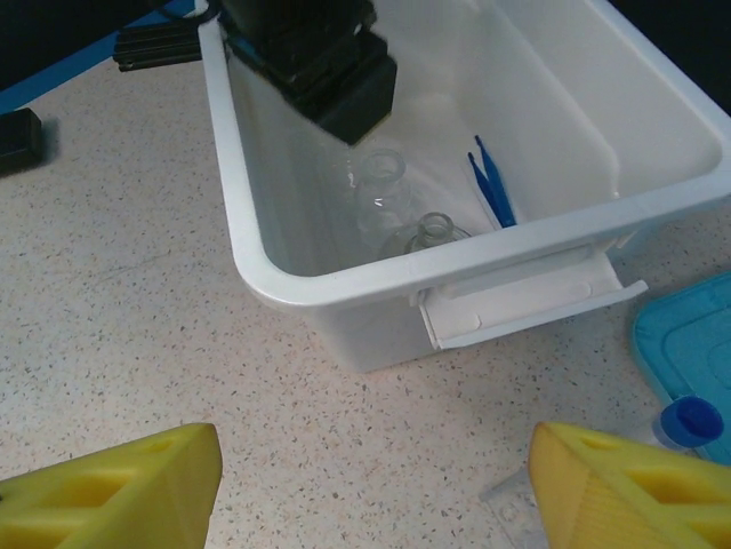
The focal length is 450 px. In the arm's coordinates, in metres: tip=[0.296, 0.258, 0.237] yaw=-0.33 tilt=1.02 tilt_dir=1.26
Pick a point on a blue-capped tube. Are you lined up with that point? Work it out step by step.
Blue-capped tube: at (691, 422)
Where the gripper would land, going straight down: (385, 521)
Offset right in the image ≈ 0.106 m
Offset up in the image ≈ 0.018 m
Image right, in the arm's axes = (cos(yaw), sin(yaw)) = (cos(-0.33), sin(-0.33)) = (0.946, -0.324)
Image up, in the arm's axes = (-sin(yaw), cos(yaw)) = (0.324, 0.946)
Move = offset right · image right + offset up · image up = 0.106 · (0.946, -0.324) + 0.018 · (0.324, 0.946) = (0.106, -0.017) m
Goal = tip + move = (0.296, 0.258) + (0.106, -0.017) = (0.402, 0.241) m
Length of the move = √(0.106² + (-0.017)²) = 0.107 m
Lined up (within 0.02 m)? 0.107 ≥ 0.02, so no
